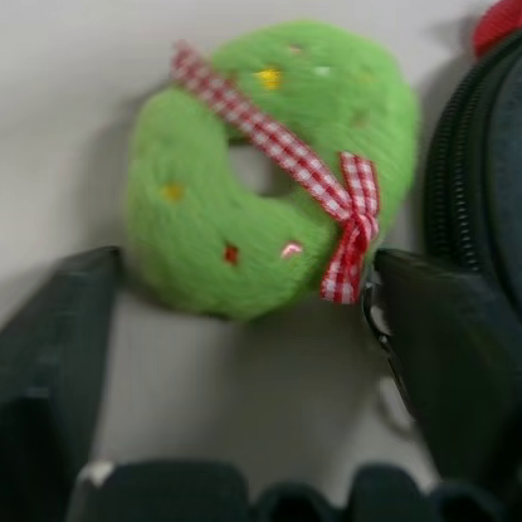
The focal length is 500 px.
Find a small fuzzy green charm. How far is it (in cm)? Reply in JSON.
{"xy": [318, 97], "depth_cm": 10.6}
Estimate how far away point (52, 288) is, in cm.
7.9
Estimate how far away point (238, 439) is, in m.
0.09
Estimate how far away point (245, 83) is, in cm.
10.7
